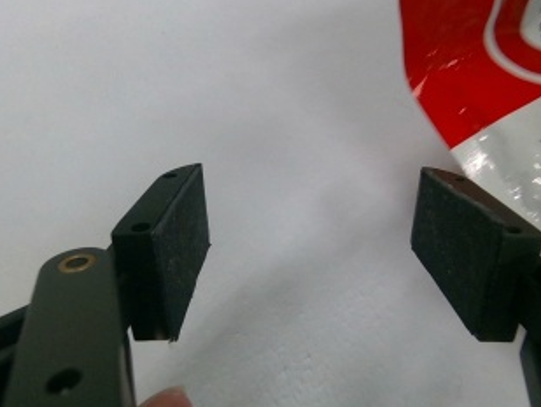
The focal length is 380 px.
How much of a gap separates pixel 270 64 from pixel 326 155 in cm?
6.7

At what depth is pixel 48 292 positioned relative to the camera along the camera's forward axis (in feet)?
0.218

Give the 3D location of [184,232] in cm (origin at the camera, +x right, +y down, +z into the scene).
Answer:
(-2.0, 0.7, 9.1)

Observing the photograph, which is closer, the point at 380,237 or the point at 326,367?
the point at 326,367

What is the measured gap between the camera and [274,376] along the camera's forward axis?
12.3cm

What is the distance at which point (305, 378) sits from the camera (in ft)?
0.402

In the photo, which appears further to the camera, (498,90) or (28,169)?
(28,169)

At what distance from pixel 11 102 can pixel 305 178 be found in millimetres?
152

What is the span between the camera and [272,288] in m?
0.139

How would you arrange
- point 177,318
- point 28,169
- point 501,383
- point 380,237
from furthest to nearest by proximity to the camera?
point 28,169 → point 380,237 → point 501,383 → point 177,318

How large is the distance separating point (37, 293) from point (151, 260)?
19 mm

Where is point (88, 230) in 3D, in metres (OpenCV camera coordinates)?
(-0.072, 0.011, 0.154)

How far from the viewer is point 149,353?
128 millimetres

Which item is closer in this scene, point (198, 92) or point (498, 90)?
point (498, 90)

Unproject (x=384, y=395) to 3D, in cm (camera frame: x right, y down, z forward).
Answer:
(3.6, 6.1, 11.9)

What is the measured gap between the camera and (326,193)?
0.160 m

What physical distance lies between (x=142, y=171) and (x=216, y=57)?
0.081 metres

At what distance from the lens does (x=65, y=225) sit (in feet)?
0.509

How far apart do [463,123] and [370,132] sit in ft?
0.166

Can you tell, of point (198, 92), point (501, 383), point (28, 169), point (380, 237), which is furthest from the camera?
point (198, 92)

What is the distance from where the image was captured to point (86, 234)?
15.3 centimetres

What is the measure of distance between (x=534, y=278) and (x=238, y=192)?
4.40 inches

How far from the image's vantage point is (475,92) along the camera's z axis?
131mm
